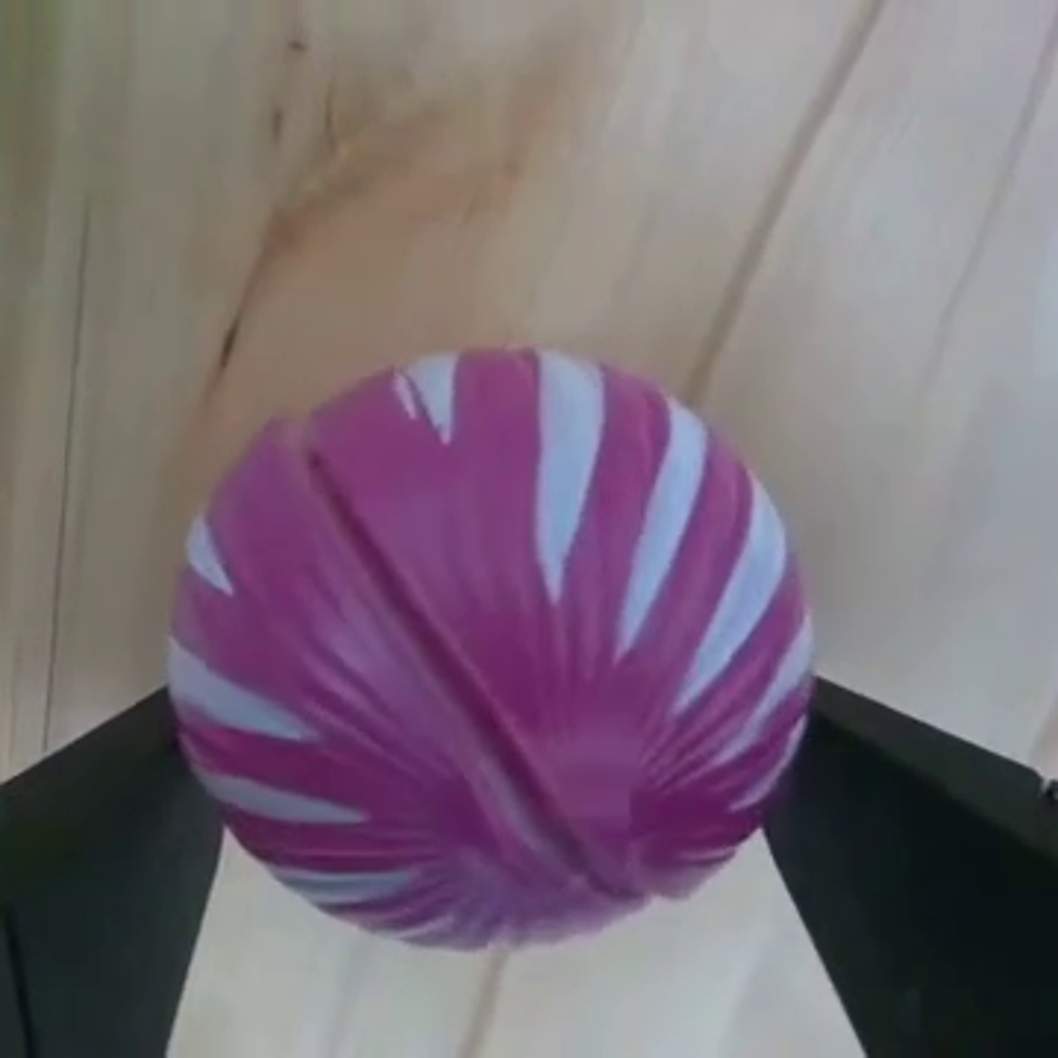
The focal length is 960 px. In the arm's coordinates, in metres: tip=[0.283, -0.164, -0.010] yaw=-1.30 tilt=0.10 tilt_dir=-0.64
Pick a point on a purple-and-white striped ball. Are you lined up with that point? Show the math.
Purple-and-white striped ball: at (495, 630)
Going straight down, the gripper lands at: (489, 696)
Error right in the image ~ -0.006 m
Error up in the image ~ 0.022 m
Image right, in the arm's axes = (cos(yaw), sin(yaw)) = (cos(-1.30), sin(-1.30)) = (0.267, -0.964)
Image up, in the arm's axes = (-sin(yaw), cos(yaw)) = (0.964, 0.267)
Move = error right * image right + error up * image up = -0.006 * (0.267, -0.964) + 0.022 * (0.964, 0.267) = (0.020, 0.012) m
Target = tip + move = (0.283, -0.164) + (0.020, 0.012) = (0.303, -0.152) m
Distance to move = sqrt(0.020**2 + 0.012**2) = 0.023 m
Lined up (within 0.02 m)? 0.023 >= 0.02, so no
